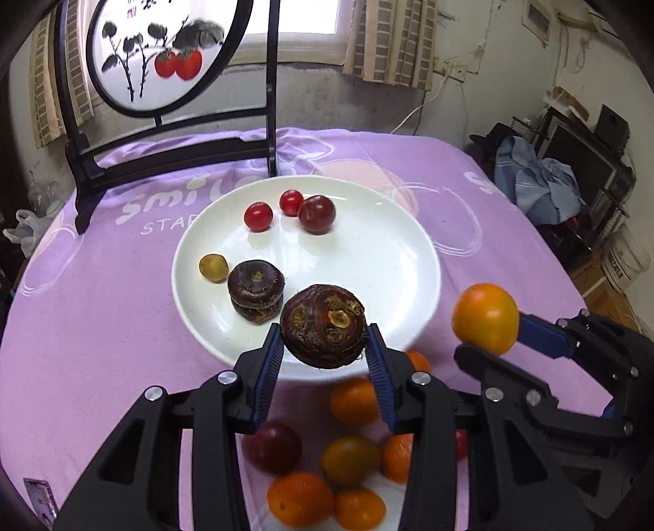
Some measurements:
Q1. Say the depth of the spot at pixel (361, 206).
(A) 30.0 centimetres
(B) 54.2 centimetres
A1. (A) 30.0 centimetres

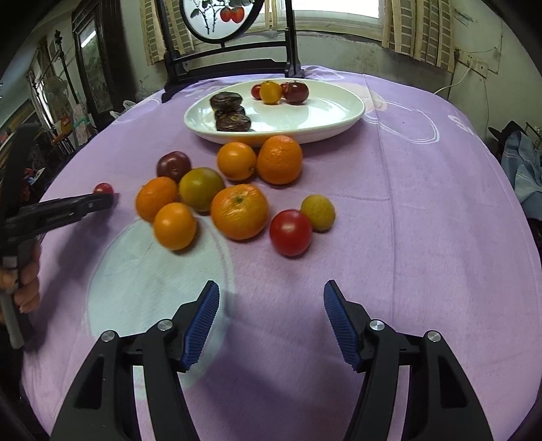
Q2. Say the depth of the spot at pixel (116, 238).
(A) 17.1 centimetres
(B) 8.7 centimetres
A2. (A) 17.1 centimetres

